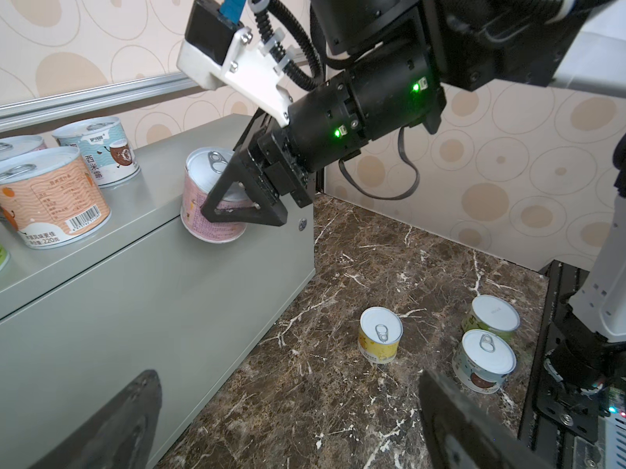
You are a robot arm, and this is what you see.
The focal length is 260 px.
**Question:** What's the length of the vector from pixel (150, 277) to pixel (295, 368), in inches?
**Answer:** 12.7 in

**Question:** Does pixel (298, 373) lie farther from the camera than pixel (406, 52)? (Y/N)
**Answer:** Y

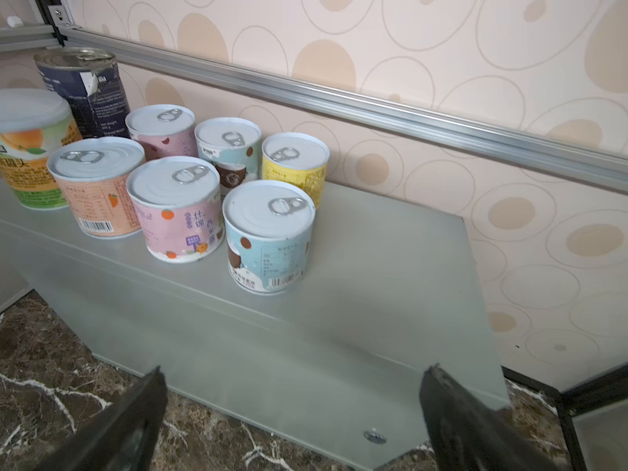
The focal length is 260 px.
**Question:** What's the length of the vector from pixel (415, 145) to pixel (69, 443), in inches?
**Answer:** 18.1 in

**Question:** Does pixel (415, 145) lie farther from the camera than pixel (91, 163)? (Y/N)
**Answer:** Y

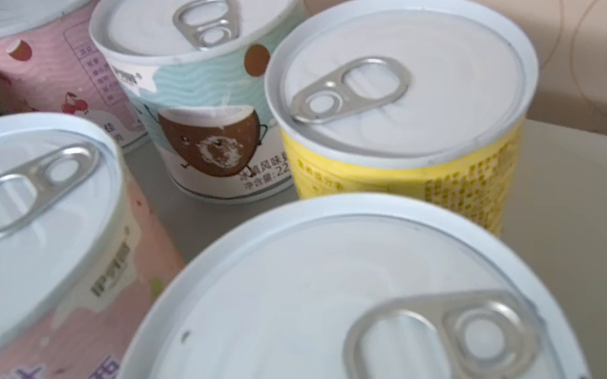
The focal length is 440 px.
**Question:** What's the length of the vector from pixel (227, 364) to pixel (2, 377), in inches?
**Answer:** 2.0 in

